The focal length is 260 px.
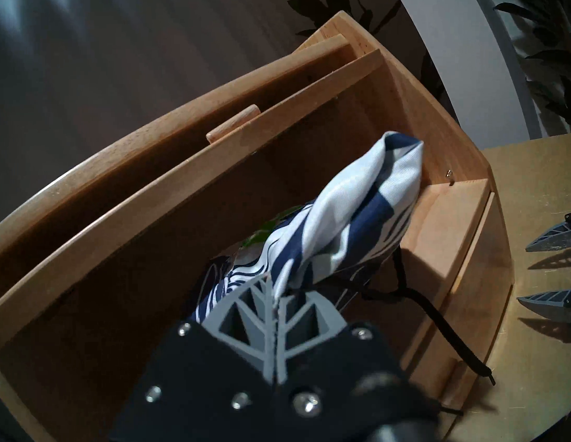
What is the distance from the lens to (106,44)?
80.7 centimetres

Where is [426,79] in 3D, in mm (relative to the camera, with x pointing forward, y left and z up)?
(1103, -681, 674)

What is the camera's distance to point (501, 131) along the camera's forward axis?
2.325 feet

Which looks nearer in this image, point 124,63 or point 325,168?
point 325,168

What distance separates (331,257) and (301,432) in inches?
2.84

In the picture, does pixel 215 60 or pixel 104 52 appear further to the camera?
pixel 215 60

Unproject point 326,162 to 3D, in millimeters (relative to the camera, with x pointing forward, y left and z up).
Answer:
(397, -66, 93)

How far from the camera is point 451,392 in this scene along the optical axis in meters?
0.189

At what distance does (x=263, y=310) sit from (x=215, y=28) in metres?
1.363

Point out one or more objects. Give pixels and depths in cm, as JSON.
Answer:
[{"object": "pants", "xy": [346, 210], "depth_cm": 11.2}, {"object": "peg handle", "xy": [232, 127], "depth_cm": 15.9}]

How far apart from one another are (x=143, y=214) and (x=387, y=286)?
191 millimetres

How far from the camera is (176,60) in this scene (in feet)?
3.112

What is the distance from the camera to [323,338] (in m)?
0.075

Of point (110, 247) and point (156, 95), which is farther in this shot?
point (156, 95)

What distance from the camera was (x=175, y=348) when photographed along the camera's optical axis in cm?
6.8

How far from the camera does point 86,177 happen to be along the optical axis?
133 mm

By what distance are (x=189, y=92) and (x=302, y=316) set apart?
3.669 ft

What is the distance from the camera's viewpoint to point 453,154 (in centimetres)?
25.3
